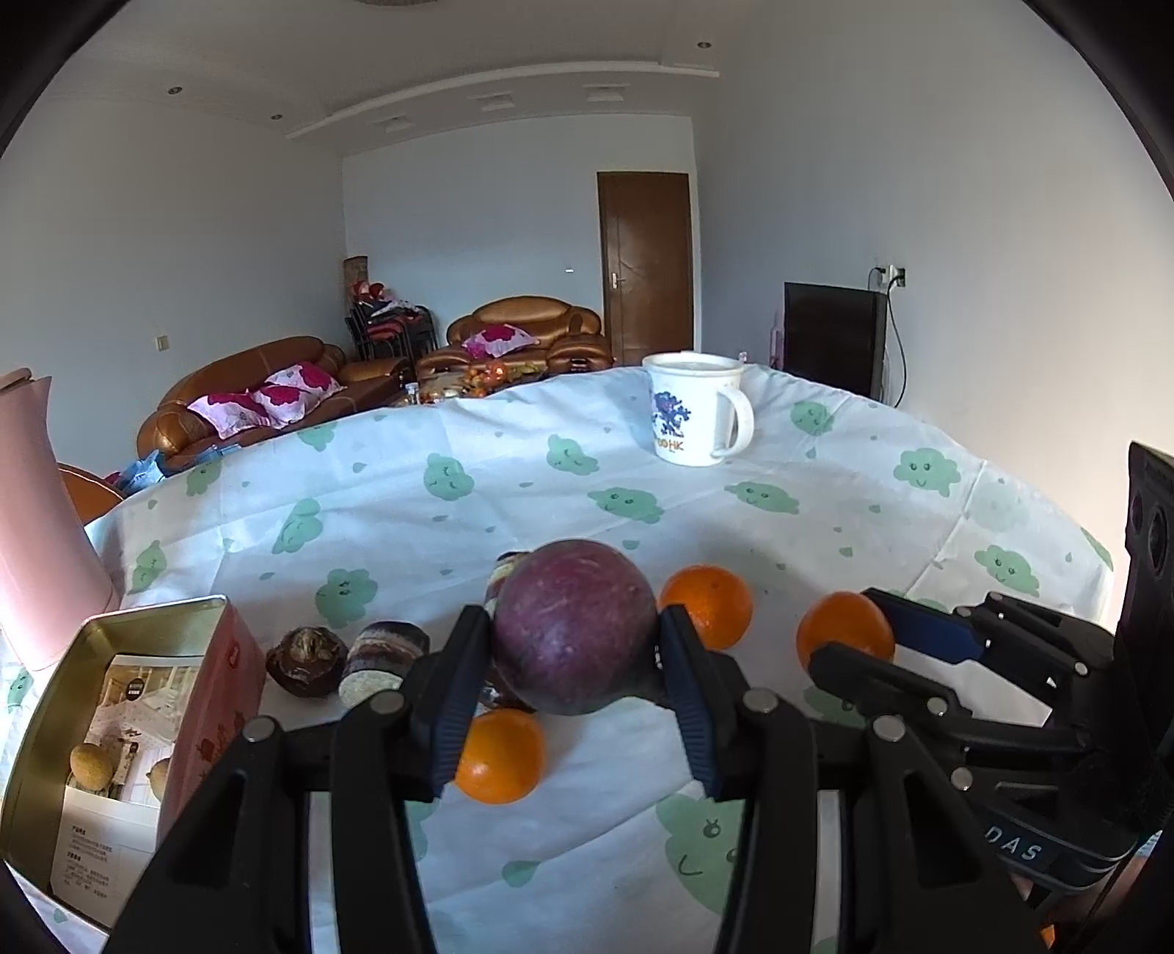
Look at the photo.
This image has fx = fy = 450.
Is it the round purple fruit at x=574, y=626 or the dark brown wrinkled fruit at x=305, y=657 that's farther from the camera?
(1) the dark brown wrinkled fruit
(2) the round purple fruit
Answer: (1)
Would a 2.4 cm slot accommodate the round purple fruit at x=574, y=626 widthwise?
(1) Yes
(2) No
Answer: (2)
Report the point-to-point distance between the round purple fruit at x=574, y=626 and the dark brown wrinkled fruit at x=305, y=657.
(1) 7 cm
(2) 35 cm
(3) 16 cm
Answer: (3)
